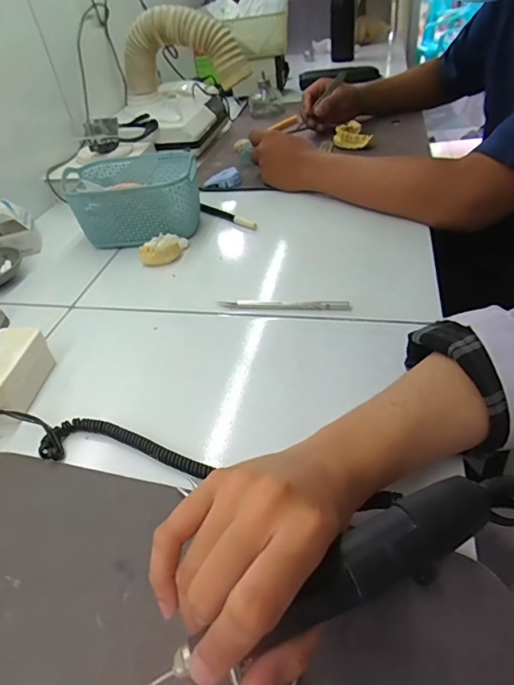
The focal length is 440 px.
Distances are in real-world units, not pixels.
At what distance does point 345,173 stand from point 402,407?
40.6cm

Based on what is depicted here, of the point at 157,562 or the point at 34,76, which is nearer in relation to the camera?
the point at 157,562

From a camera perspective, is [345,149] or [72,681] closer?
[72,681]

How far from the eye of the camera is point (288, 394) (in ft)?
1.190

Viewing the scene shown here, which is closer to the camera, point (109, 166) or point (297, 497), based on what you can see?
point (297, 497)

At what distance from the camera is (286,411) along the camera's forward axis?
0.356 meters

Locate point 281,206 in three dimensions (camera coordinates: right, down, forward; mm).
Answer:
(35, -199, 641)

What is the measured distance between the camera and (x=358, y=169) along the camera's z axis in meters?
0.564

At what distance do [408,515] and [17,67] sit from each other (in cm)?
83.1

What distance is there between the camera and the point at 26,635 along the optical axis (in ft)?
0.825

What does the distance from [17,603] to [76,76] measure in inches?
31.29

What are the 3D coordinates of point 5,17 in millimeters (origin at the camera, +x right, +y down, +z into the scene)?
(-370, -480, 648)

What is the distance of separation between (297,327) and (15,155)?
1.935ft

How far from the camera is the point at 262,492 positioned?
0.191 m

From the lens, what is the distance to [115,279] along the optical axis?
670 mm

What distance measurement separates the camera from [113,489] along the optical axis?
12.53 inches

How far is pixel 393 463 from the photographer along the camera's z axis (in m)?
0.259

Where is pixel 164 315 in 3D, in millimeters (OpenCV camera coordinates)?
(-98, -28, 468)

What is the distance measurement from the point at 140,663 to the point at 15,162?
74.3cm

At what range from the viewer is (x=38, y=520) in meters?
0.307

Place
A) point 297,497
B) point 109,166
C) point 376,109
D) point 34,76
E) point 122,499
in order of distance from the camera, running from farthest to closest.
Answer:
point 376,109 > point 34,76 > point 109,166 > point 122,499 > point 297,497

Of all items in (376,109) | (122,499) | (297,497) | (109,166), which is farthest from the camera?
(376,109)

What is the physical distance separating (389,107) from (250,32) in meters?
0.377
